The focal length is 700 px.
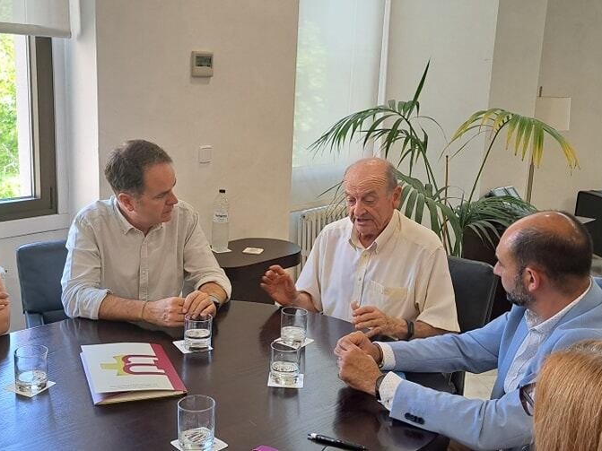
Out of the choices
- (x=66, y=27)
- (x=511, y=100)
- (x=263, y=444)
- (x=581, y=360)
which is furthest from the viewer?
(x=511, y=100)

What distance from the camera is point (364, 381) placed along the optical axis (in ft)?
5.60

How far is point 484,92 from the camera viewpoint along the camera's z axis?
4923mm

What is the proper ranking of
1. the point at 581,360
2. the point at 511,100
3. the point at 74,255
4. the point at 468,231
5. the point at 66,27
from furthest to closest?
1. the point at 511,100
2. the point at 468,231
3. the point at 66,27
4. the point at 74,255
5. the point at 581,360

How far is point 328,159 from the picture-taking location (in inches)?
195

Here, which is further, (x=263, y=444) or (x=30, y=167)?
(x=30, y=167)

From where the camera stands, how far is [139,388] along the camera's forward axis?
1615 mm

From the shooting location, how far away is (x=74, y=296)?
2187 mm

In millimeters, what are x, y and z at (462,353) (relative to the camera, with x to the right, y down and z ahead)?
(465, 370, 2012)

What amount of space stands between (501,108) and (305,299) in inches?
128

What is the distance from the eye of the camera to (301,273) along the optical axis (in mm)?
2656

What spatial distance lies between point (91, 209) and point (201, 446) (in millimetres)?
1221

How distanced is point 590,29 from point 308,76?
10.1 feet

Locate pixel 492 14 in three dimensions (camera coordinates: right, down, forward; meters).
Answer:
(1.33, -1.46, 4.84)

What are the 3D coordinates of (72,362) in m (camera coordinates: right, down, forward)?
(-0.59, 0.36, 1.80)

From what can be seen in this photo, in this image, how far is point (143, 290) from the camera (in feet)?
8.05

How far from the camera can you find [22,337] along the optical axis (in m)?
1.96

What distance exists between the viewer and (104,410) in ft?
5.07

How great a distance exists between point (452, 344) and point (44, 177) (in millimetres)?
2064

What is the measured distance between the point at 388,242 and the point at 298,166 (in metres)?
2.31

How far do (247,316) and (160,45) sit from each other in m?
1.56

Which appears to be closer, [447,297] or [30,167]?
[447,297]
